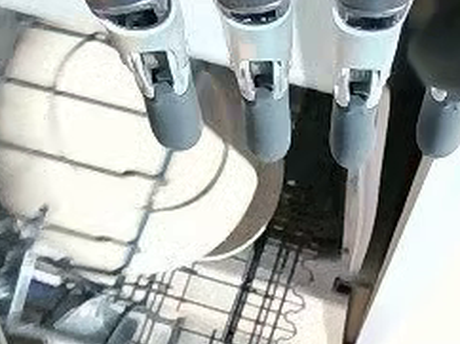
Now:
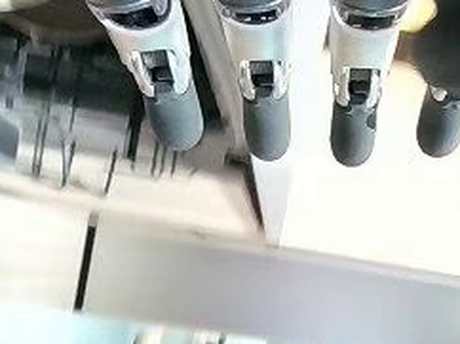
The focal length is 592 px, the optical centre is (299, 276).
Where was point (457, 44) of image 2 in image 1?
on the gripper
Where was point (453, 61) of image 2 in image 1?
on the gripper
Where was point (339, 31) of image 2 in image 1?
on the gripper
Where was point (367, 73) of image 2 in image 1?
on the gripper
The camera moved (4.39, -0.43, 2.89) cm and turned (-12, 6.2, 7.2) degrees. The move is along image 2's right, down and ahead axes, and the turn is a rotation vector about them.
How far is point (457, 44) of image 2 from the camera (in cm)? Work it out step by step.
Same point in image 1: it moves with the camera, so can't triangulate
Depth ~ 6.1 cm
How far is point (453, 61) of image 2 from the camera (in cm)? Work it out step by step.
Same point in image 1: it moves with the camera, so can't triangulate
Depth ~ 6.2 cm
